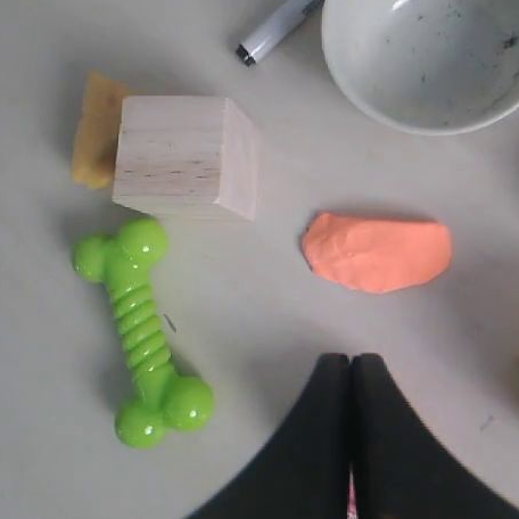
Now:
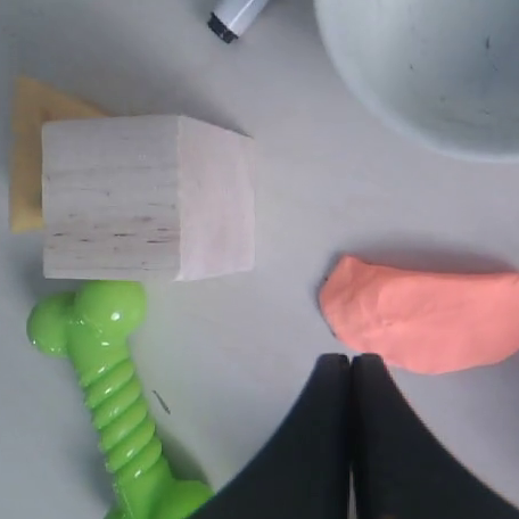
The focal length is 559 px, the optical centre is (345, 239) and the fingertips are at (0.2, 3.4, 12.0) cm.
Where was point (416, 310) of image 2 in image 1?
[371, 245]
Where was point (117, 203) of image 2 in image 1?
[176, 151]
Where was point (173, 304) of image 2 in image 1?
[187, 248]
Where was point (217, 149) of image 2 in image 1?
[242, 128]
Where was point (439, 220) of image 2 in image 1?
[388, 187]
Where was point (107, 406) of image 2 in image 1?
[131, 317]
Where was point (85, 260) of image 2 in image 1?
[147, 189]
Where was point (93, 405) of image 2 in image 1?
[119, 316]
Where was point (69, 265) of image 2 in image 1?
[134, 193]
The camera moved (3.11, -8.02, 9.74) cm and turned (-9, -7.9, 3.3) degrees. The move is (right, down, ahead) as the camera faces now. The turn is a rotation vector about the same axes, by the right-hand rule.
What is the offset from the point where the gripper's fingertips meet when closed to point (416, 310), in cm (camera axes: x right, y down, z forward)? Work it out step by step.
Match in image 1: (371, 245)
Lens distortion: small
Without the rotation = (371, 245) rotated by (9, 7.9, -3.3) degrees = (448, 152)
Disparity in y = 152 - 310 = -158 px
Pixels from centre = 152 - 239 = -87 px
Depth = (focal length × move down - pixels from centre × move ahead) / disparity = (559 × (-8.02) - (-87) × 9.74) / (-158) = (-4483.18 - (-847.38)) / (-158) = -3635.8 / (-158) = 23.0 cm
Right of the camera = (x - centre x) × depth / focal length = (416 - 345) × 23.0 / 559 = 2.9 cm
Down from the camera = (y - centre y) × depth / focal length = (310 - 239) × 23.0 / 559 = 2.9 cm
From the fingertips = (right, down, depth) - fingertips = (2.9, 2.9, 23.0) - (0.2, 3.4, 12.0) = (2.7, -0.5, 11.0) cm
Would closing now pinch that exact spot? no
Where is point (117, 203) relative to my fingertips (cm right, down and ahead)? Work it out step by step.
Match in image 1: (176, 151)
Lens distortion: small
Without the rotation = (176, 151) rotated by (9, 7.9, -3.3) degrees = (246, 70)
Disparity in y = 70 - 203 = -133 px
Pixels from centre = 70 - 239 = -169 px
Depth = (focal length × move down - pixels from centre × move ahead) / disparity = (559 × (-8.02) - (-169) × 9.74) / (-133) = (-4483.18 - (-1646.06)) / (-133) = -2837.12 / (-133) = 21.3 cm
Right of the camera = (x - centre x) × depth / focal length = (117 - 345) × 21.3 / 559 = -8.7 cm
Down from the camera = (y - centre y) × depth / focal length = (203 - 239) × 21.3 / 559 = -1.4 cm
From the fingertips = (right, down, depth) - fingertips = (-8.7, -1.4, 21.3) - (0.2, 3.4, 12.0) = (-8.9, -4.8, 9.3) cm
Would closing now pinch that exact spot? no
